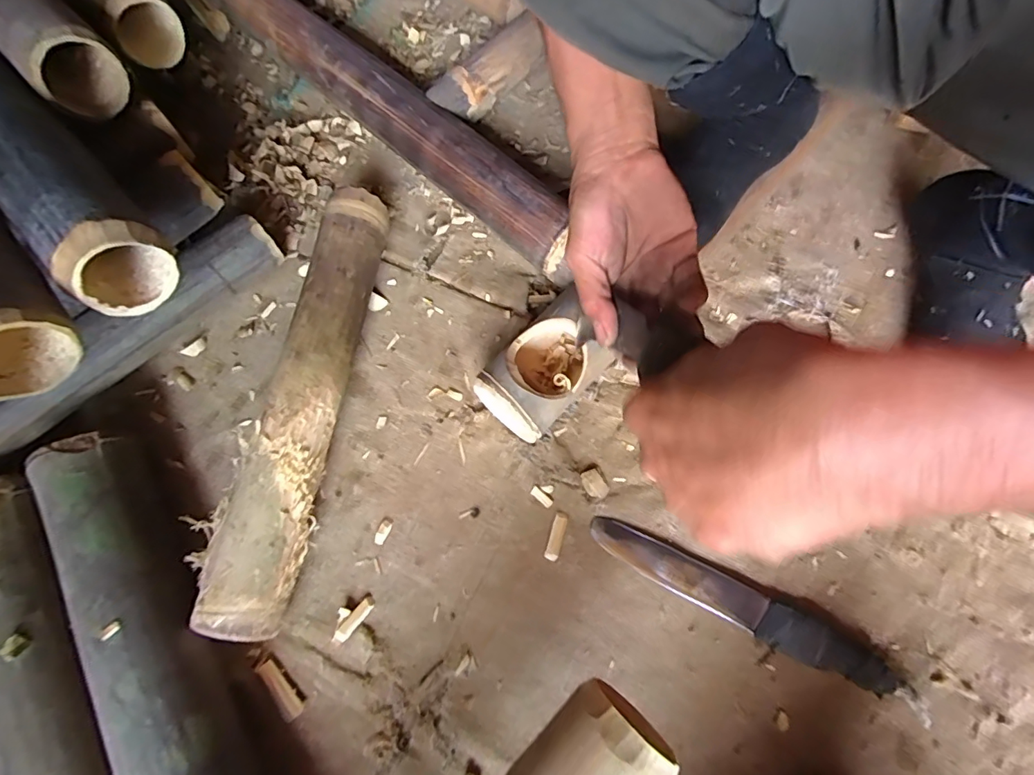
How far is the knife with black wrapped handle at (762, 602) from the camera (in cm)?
40.9
